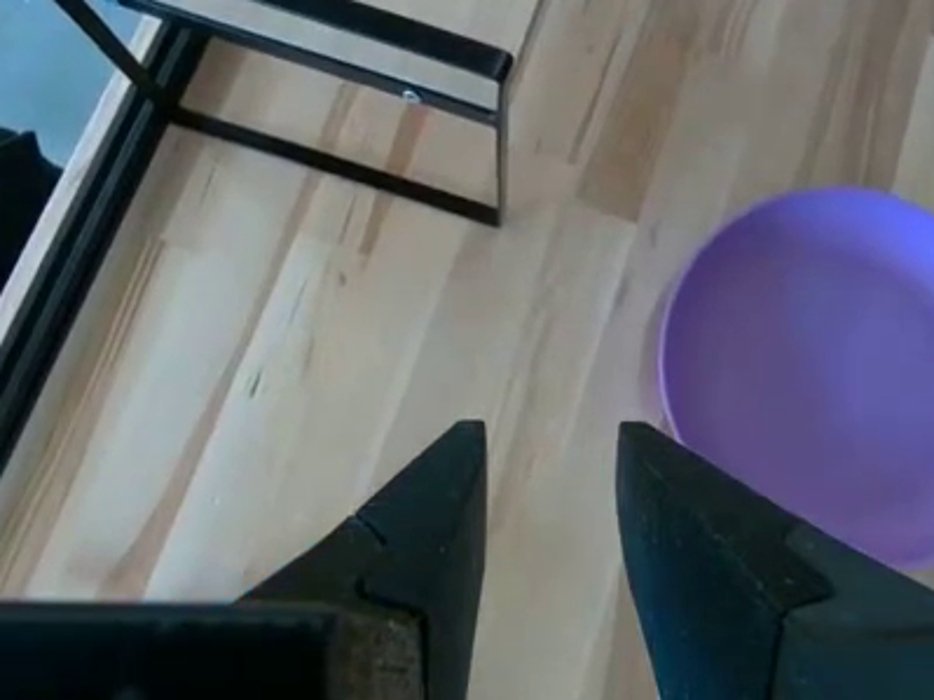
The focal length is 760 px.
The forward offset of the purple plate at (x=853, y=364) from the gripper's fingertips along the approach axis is 11 in.
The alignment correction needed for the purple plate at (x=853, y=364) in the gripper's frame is 7 in right and 4 in down.
